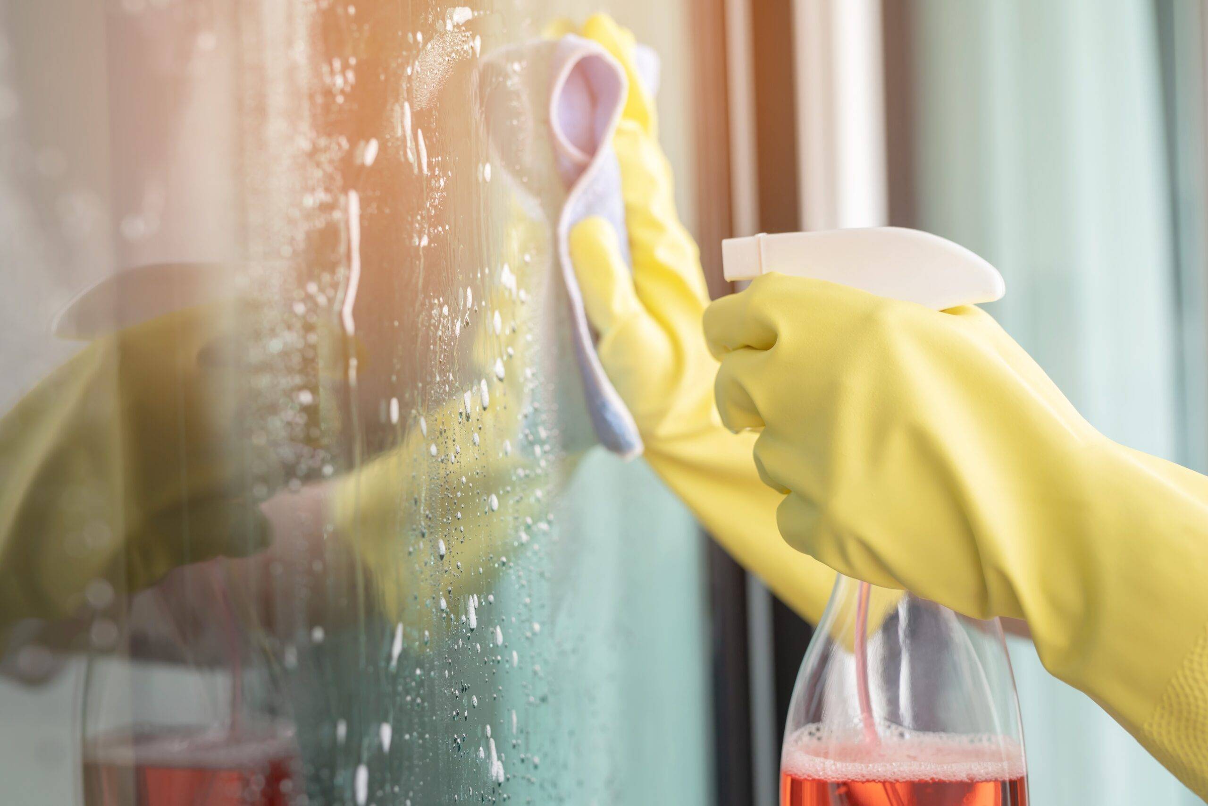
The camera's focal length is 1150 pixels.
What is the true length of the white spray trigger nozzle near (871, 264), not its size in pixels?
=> End to end, the white spray trigger nozzle near (871, 264) spans about 0.087 meters.
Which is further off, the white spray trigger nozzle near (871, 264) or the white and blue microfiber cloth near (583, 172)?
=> Comparing how far the white spray trigger nozzle near (871, 264) and the white and blue microfiber cloth near (583, 172) are from the camera, the farther is the white and blue microfiber cloth.
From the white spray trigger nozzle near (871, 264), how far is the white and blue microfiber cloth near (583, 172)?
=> distance from the white spray trigger nozzle near (871, 264) to the white and blue microfiber cloth near (583, 172) is roughly 0.161 meters
